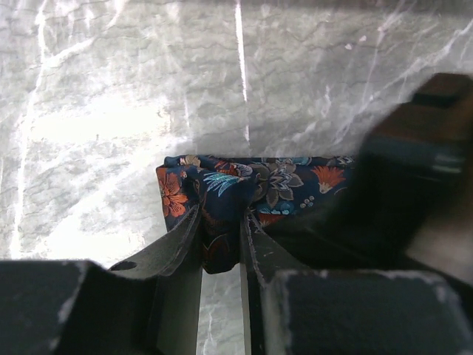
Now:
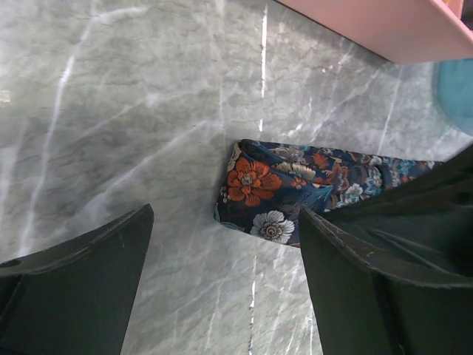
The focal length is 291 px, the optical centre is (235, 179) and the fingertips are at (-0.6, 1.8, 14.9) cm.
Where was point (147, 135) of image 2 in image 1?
[107, 161]
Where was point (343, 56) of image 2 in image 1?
[386, 18]
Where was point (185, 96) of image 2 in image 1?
[142, 117]
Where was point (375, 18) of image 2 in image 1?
out of view
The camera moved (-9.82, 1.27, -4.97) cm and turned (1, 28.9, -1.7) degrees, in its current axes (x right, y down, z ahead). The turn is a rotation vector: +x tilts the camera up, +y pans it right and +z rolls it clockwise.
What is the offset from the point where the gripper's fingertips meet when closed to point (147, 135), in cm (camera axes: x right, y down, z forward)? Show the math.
Match in image 1: (107, 161)
Lens distortion: small
Corrected for the turn = (107, 161) rotated by (-1, -28.9, 1.7) degrees = (-145, 150)
Parallax in x = -145 - 147 = -292 px
Pixels from centre = -145 - 235 = -380 px
Depth = (focal length × move right - pixels from centre × move ahead) / parallax = (291 × (-9.82) - (-380) × (-4.97)) / (-292) = (-2857.62 - 1888.6) / (-292) = -4746.22 / (-292) = 16.3 cm
Right of the camera = (x - centre x) × depth / focal length = (147 - 235) × 16.3 / 291 = -4.9 cm
Down from the camera = (y - centre y) × depth / focal length = (135 - 179) × 16.3 / 291 = -2.5 cm
From the fingertips = (right, down, depth) - fingertips = (-4.9, -2.5, 16.3) - (-0.6, 1.8, 14.9) = (-4.3, -4.3, 1.4) cm
Is that point where the fingertips would close? no
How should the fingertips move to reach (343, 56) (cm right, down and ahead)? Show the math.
Match in image 1: (386, 18)
Lens distortion: small
Corrected for the turn = (386, 18) rotated by (-1, -28.9, 1.7) degrees = (231, 44)
Parallax in x = 231 - 343 = -112 px
Pixels from centre = 231 - 235 = -4 px
Depth = (focal length × move right - pixels from centre × move ahead) / parallax = (291 × (-9.82) - (-4) × (-4.97)) / (-112) = (-2857.62 - 19.88) / (-112) = -2877.5 / (-112) = 25.7 cm
Right of the camera ≈ 9.6 cm
Down from the camera ≈ -11.0 cm
From the fingertips = (right, down, depth) - fingertips = (9.6, -11.0, 25.7) - (-0.6, 1.8, 14.9) = (10.2, -12.8, 10.8) cm
Is that point where the fingertips would close? no
